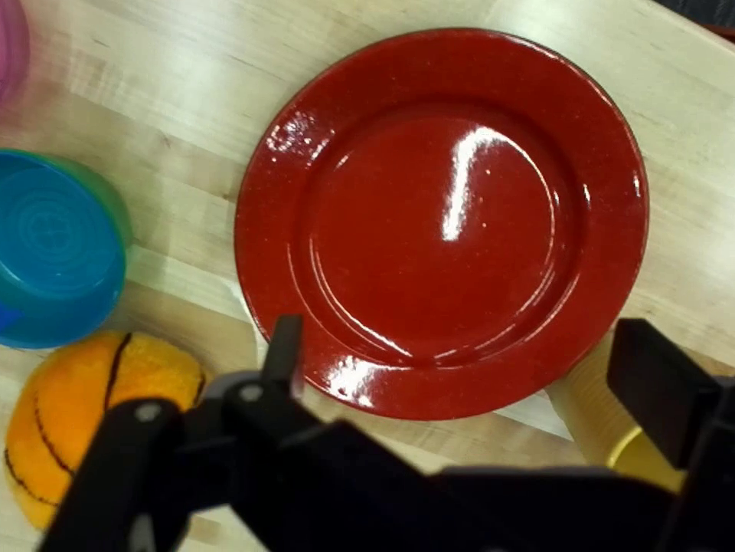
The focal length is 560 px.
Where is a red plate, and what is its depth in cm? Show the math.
Pixel: (442, 205)
Endpoints: (313, 81), (573, 363)
Span in the image = sqrt((573 - 313)^2 + (363 - 81)^2) = 384 px
Actual span: about 25.4 cm
Depth = focal length * actual span / span in the image = 560 * 25.4 / 384 = 37.0 cm
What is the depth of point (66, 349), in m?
0.347
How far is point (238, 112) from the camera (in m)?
0.345
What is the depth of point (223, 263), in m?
0.382
